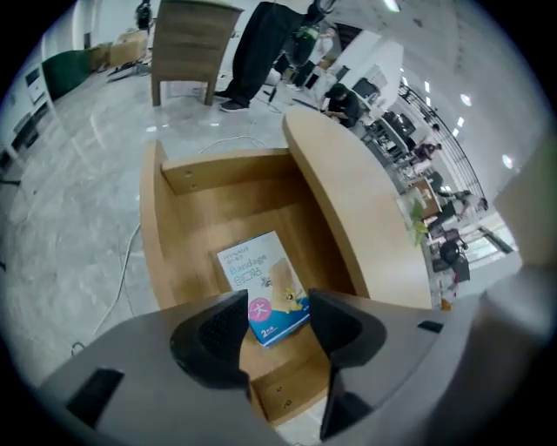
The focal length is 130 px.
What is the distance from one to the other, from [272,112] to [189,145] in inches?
41.19

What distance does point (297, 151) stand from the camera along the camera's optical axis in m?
0.144

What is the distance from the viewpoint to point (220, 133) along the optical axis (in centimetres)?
72.5

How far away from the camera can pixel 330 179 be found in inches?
5.55

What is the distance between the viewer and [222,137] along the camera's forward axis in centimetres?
72.1

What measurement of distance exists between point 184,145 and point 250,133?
1.557 feet

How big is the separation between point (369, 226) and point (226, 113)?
1242mm

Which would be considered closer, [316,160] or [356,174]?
[316,160]

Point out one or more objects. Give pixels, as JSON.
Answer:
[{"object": "open light wooden drawer", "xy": [188, 230]}]

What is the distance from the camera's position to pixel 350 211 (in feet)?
0.445

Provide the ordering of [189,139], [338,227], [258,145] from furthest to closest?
[258,145] → [189,139] → [338,227]

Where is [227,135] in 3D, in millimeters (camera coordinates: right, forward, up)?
(-333, 745, 585)

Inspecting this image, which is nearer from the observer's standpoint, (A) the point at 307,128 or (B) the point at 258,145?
(A) the point at 307,128

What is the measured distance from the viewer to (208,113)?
74.7 centimetres

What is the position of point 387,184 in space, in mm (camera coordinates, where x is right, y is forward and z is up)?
(325, 311, 115)

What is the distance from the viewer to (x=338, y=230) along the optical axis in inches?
4.83

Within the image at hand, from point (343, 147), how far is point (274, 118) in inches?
50.43

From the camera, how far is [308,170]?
0.137m
